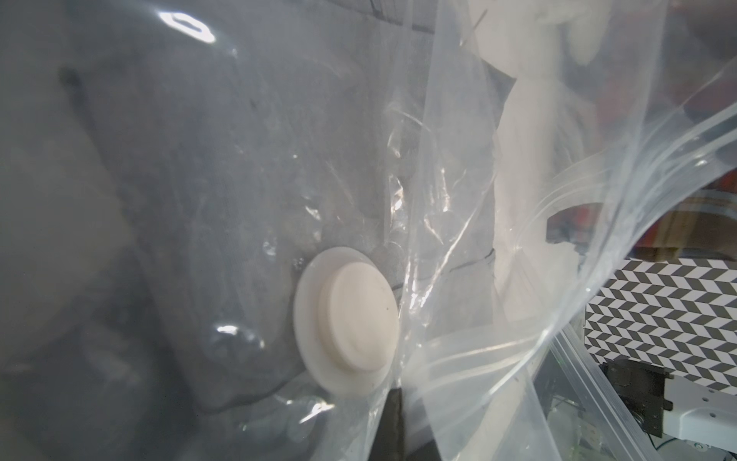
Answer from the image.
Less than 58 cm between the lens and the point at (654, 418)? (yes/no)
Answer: Yes.
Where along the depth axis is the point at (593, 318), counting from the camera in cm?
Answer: 65.9 cm.
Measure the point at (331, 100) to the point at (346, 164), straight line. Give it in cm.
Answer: 2.3 cm.
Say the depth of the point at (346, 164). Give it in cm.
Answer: 10.6 cm.
